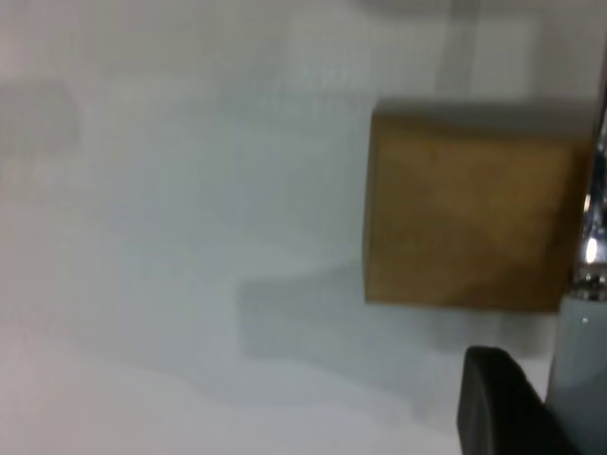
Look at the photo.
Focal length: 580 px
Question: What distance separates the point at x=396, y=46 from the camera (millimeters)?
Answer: roughly 112 mm

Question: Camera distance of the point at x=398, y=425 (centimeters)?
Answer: roughly 14.2 cm

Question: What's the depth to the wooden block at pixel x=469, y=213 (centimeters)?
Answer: roughly 9.2 cm

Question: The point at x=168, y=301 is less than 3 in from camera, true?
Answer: nope

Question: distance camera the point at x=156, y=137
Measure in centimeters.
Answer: roughly 12.3 cm

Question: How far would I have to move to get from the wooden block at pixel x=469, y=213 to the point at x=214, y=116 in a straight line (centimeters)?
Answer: roughly 5.7 cm

